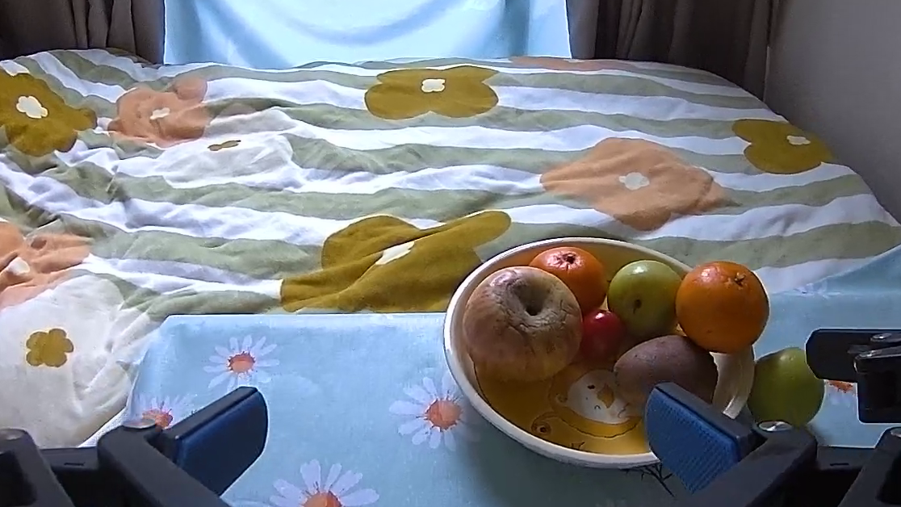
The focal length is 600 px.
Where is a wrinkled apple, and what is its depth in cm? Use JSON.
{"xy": [521, 324], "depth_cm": 33.8}
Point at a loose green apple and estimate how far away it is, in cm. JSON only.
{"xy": [785, 387], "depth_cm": 32.2}
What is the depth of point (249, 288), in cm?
74.8
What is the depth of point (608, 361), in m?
0.388
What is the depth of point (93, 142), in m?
1.038
